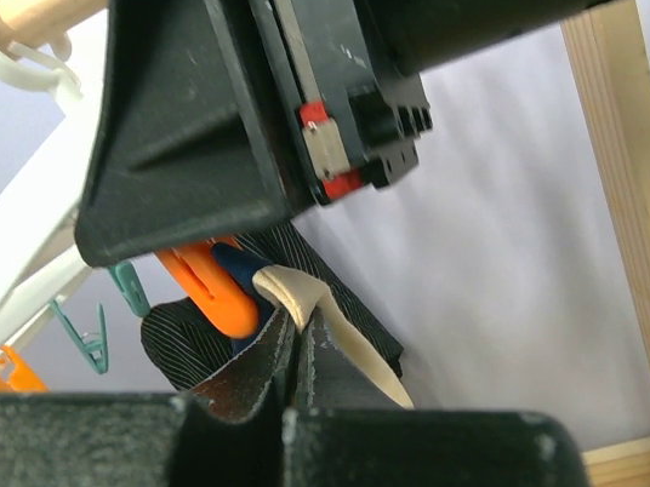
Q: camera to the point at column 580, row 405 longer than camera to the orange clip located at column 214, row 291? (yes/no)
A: yes
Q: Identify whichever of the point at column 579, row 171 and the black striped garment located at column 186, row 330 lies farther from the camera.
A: the black striped garment located at column 186, row 330
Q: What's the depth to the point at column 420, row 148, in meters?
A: 0.417m
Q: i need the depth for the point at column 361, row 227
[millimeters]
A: 466mm
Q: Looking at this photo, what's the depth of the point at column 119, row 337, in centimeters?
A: 55.8cm
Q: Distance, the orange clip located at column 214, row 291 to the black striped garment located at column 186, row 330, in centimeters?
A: 34.6cm
